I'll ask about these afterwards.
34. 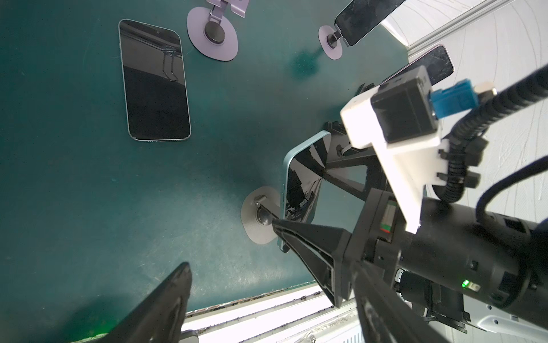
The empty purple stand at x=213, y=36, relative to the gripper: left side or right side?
left
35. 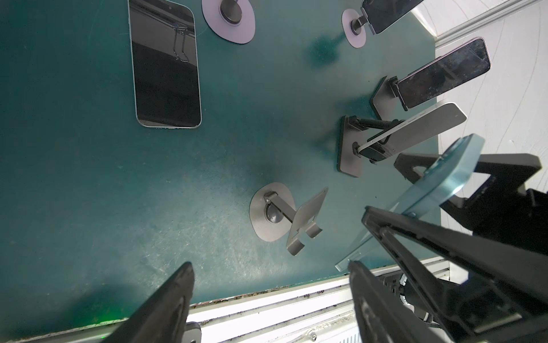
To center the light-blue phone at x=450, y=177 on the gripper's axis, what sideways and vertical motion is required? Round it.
right: 9 cm and up: 4 cm
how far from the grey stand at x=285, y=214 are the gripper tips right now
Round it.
18 cm
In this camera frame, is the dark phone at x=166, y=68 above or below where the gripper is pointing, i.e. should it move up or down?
up
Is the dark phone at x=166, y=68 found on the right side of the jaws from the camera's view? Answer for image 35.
no
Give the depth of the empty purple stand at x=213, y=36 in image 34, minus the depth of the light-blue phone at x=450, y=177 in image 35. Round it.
21 cm
